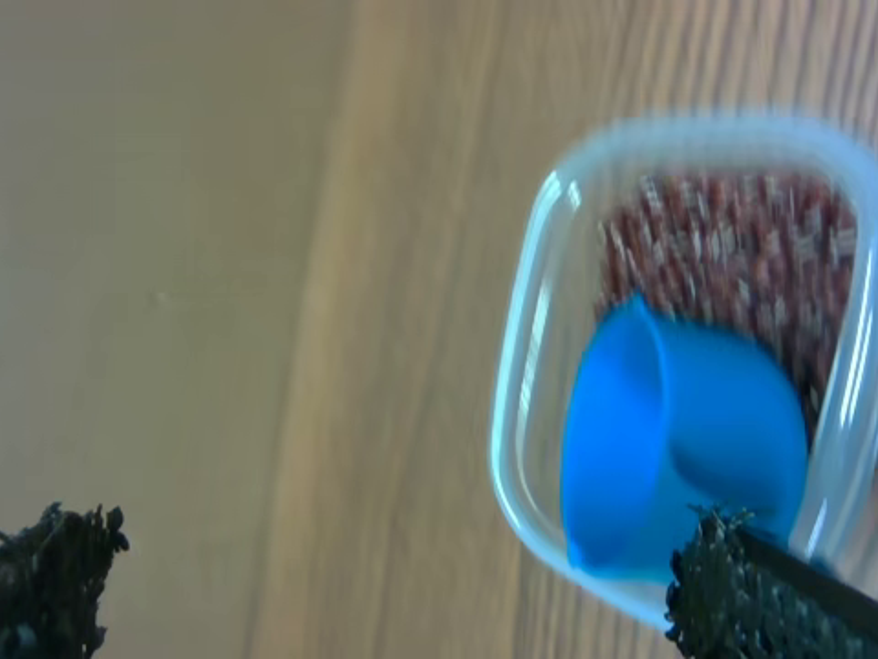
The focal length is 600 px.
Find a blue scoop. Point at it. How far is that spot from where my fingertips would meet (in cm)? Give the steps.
Where the fingertips would meet: at (399, 544), depth ≈ 9.5 cm
Blue scoop: at (685, 427), depth ≈ 16.2 cm
Ahead = object depth − fingertip depth = 16.2 − 9.5 = 6.7 cm
Right of the fingertips ≈ 7.8 cm
Down from the fingertips ≈ -0.7 cm
Total distance = √(ahead² + right² + down²) = √(6.7² + 7.8² + (-0.7)²) = 10.3 cm
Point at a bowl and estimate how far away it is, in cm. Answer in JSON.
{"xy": [644, 147], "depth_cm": 20.1}
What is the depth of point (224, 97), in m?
0.429
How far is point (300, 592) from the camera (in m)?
0.468
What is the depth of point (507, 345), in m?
0.235
